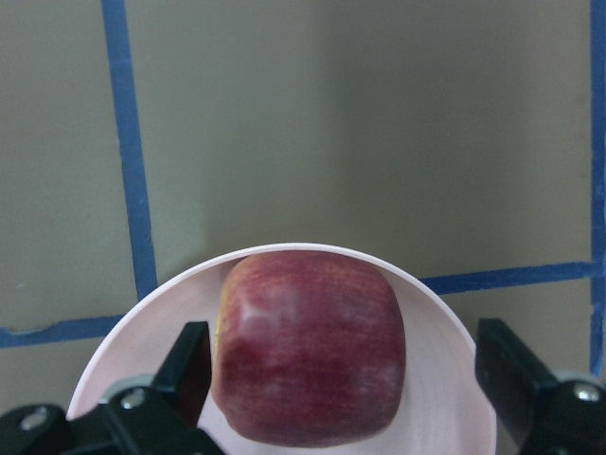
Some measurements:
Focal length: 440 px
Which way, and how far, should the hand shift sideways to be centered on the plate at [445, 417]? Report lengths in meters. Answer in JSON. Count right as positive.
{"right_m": 0.057}
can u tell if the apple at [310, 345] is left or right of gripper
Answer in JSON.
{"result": "left"}
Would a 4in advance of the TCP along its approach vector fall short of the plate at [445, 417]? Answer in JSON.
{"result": false}
